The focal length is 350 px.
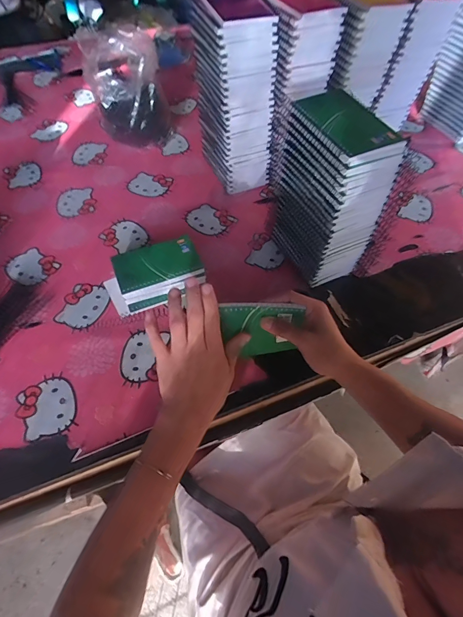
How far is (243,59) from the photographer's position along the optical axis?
51.7 cm

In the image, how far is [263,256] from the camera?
624mm

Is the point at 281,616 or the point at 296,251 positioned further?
the point at 296,251

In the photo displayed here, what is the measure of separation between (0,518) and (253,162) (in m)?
0.66

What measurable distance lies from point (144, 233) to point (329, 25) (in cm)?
43.5

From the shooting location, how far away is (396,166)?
434 millimetres

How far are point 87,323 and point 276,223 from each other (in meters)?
0.35

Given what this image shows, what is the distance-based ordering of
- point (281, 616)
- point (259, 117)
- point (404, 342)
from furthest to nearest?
point (259, 117), point (404, 342), point (281, 616)

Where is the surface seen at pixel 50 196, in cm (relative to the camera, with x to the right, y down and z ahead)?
(-36.3, -22.4, 70.4)

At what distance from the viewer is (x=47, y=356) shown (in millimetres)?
510

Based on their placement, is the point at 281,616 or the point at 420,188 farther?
the point at 420,188

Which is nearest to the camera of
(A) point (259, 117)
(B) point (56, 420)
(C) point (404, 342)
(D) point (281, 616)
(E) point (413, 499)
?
(D) point (281, 616)

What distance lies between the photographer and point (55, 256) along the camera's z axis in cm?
61.6

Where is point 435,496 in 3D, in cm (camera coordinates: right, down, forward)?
(14.5, 13.4, 25.0)

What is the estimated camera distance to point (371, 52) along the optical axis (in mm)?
577

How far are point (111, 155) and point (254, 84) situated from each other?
37.3cm

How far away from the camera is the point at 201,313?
16.23 inches

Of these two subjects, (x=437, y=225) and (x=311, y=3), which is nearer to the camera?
(x=311, y=3)

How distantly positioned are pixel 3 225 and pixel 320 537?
711mm

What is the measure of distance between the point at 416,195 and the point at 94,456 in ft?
2.49

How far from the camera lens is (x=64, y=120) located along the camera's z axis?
33.47 inches

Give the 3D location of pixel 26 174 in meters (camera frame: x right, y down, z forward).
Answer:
(-0.429, -0.281, 0.735)

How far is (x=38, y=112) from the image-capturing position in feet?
2.84
